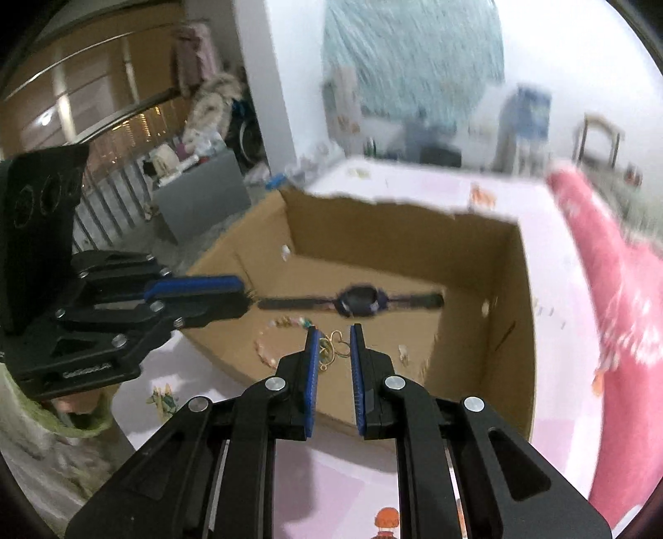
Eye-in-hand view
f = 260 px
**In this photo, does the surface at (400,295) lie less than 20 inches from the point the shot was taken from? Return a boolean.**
True

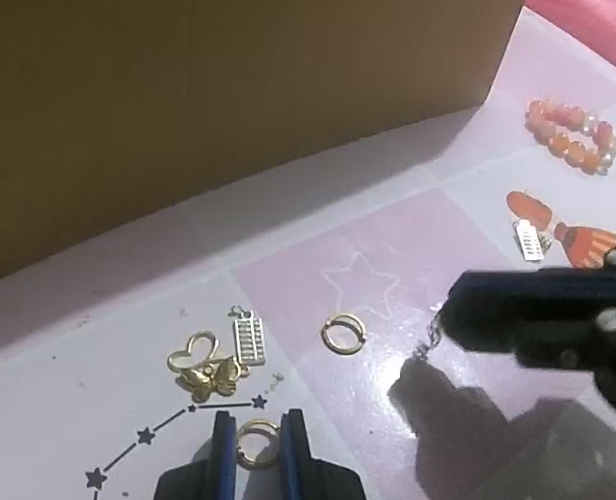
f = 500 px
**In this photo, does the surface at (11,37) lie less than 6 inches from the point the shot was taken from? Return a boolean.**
True

